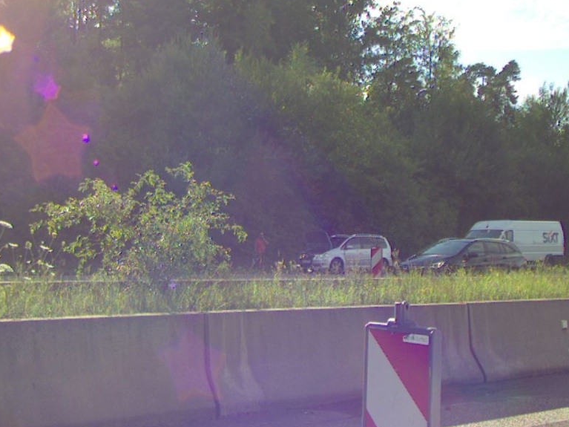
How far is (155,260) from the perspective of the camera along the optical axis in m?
7.34

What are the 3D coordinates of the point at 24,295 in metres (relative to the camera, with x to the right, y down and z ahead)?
(-2.28, 0.69, 6.14)

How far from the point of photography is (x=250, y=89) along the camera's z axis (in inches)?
1294

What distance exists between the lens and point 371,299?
8.07m

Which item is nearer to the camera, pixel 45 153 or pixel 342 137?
pixel 45 153

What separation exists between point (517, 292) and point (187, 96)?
82.7 ft

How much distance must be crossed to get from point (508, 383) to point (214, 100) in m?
28.2

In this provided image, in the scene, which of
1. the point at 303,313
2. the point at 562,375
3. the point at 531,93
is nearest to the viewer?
the point at 303,313

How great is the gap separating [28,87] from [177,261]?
27.2 m

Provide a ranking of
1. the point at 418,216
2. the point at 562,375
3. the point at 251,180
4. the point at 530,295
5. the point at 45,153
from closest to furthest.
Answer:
the point at 562,375 < the point at 530,295 < the point at 45,153 < the point at 251,180 < the point at 418,216

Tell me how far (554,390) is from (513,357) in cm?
92

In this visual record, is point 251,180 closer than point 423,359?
No

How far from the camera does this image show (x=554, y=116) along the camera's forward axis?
86.5 m

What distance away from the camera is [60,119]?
2893 centimetres

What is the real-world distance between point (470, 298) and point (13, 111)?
2283 cm

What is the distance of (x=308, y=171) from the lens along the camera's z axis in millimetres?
33520

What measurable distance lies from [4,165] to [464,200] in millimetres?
28567

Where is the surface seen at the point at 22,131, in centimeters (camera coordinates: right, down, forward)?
(-1015, -313, 2725)

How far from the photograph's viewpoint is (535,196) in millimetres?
50713

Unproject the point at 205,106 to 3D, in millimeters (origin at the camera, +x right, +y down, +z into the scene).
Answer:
(-3621, -4604, 32834)

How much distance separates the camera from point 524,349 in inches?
354

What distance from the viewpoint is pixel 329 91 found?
36408mm

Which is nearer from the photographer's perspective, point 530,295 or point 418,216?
point 530,295
